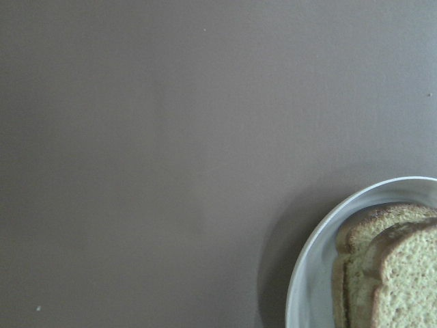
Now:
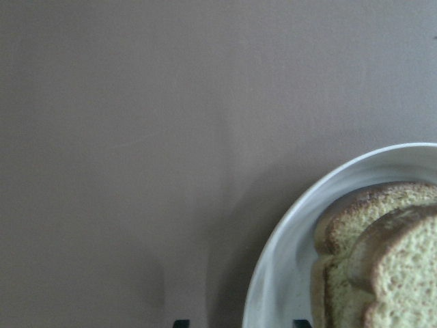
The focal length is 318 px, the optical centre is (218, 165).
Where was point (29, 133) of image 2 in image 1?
[137, 160]
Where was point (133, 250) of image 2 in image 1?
[205, 247]
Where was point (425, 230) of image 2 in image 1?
[415, 239]
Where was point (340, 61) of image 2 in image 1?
[358, 111]
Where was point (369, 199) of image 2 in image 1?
[376, 215]
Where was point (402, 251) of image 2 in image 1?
[400, 252]
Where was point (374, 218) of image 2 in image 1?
[380, 228]
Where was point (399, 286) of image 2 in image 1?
[397, 275]
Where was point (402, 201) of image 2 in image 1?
[400, 217]
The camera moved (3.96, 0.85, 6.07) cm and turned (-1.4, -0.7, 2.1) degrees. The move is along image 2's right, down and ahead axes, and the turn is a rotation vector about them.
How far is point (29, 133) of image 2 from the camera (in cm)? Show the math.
In image 1: (137, 160)
Lens distortion: small
Corrected for the turn = (137, 160) rotated by (1.4, 0.7, -2.1) degrees = (141, 155)
Parallax in x = 141 - 29 = 112 px
Pixels from centre = 141 - 218 = -77 px
Depth = (focal length · move right - pixels from centre · move ahead) / parallax = (318 · 3.96 - (-77) · 6.07) / 112 = (1259.28 - (-467.39)) / 112 = 1726.67 / 112 = 15.4 cm
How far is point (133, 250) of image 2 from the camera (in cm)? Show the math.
In image 1: (205, 247)
Lens distortion: small
Corrected for the turn = (205, 247) rotated by (1.4, 0.7, -2.1) degrees = (212, 239)
Parallax in x = 212 - 133 = 79 px
Pixels from centre = 212 - 218 = -6 px
Depth = (focal length · move right - pixels from centre · move ahead) / parallax = (318 · 3.96 - (-6) · 6.07) / 79 = (1259.28 - (-36.42)) / 79 = 1295.7 / 79 = 16.4 cm
